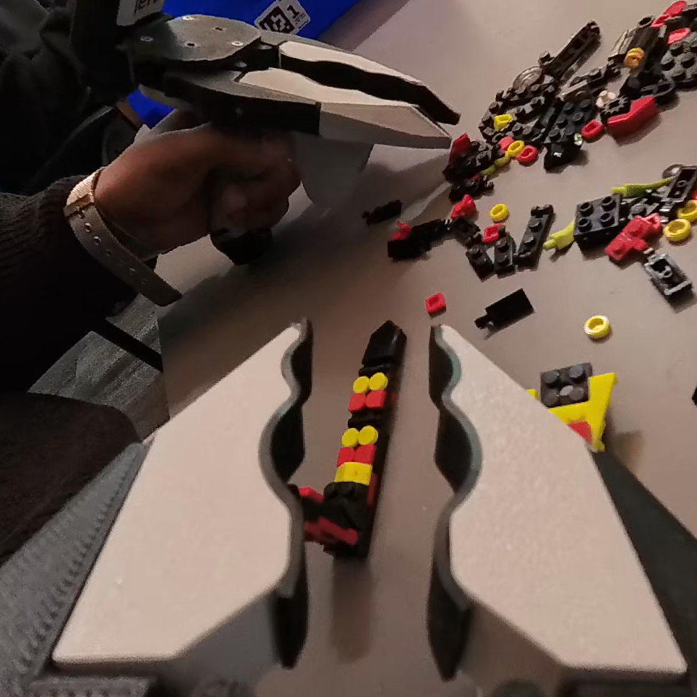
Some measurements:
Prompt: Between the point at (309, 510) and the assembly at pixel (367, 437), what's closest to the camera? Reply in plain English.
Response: I'd say the point at (309, 510).

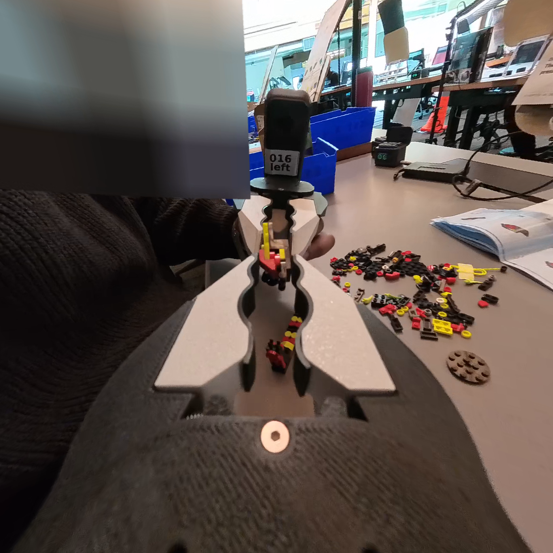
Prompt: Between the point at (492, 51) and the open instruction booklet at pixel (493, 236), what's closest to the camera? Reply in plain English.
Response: I'd say the open instruction booklet at pixel (493, 236).

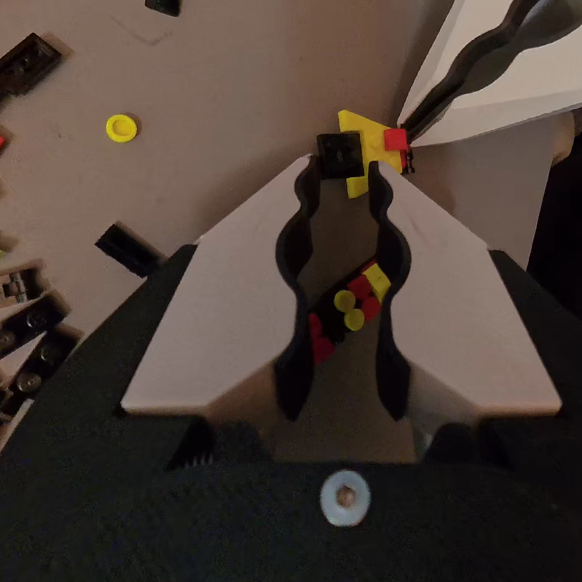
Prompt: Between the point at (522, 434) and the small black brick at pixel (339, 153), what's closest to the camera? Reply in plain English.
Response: I'd say the point at (522, 434).

